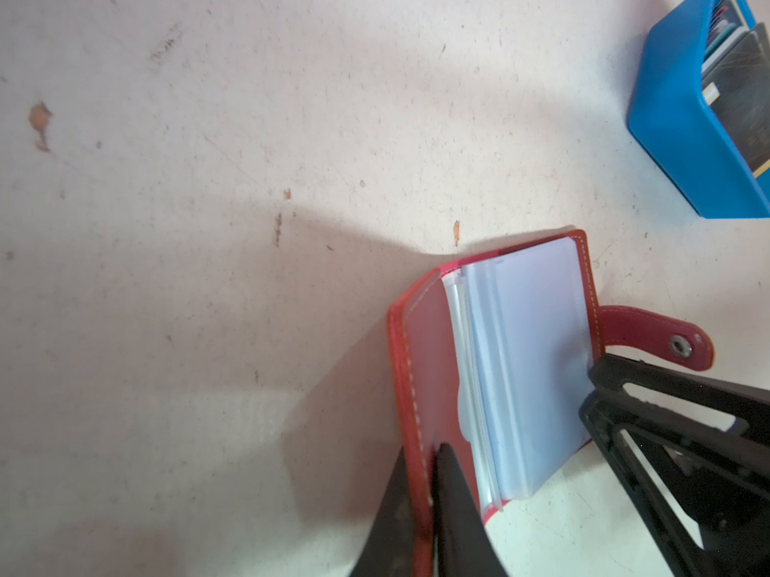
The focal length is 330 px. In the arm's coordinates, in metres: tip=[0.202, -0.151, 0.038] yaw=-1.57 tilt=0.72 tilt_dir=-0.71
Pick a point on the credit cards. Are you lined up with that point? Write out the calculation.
Credit cards: pixel (748, 90)
Spot straight below the gripper: (382, 431)
Error right in the picture ≈ 0.198 m
Error up in the picture ≈ 0.153 m
Picture right, in the arm's axes = (cos(yaw), sin(yaw)) = (cos(-1.57), sin(-1.57)) = (0.001, -1.000)
Picture up, in the arm's axes = (-sin(yaw), cos(yaw)) = (1.000, 0.001)
Move = error right * picture right + error up * picture up = 0.198 * (0.001, -1.000) + 0.153 * (1.000, 0.001) = (0.153, -0.198) m
Target = tip + move = (0.202, -0.151) + (0.153, -0.198) = (0.355, -0.349) m
Distance to move = sqrt(0.153^2 + (-0.198)^2) = 0.250 m
Lined up (within 0.02 m)? 0.250 >= 0.02, so no
